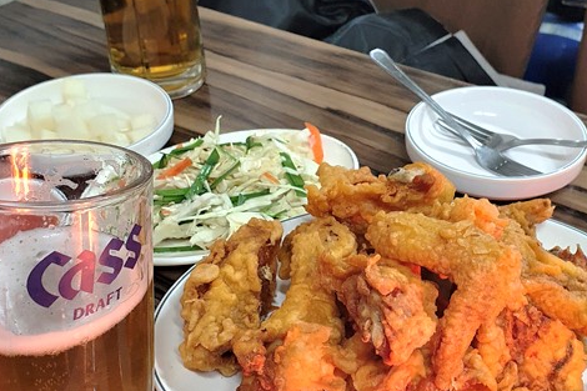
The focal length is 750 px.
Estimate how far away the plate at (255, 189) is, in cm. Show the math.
Edges: (153, 248), (356, 156)
Actual size ≈ 16.0 cm
Size in the image = √((356 − 153)² + (248 − 156)²) = 223 px
Distance from the camera = focal length × actual size / size in the image = 750 × 16.0 / 223 = 53.8 cm
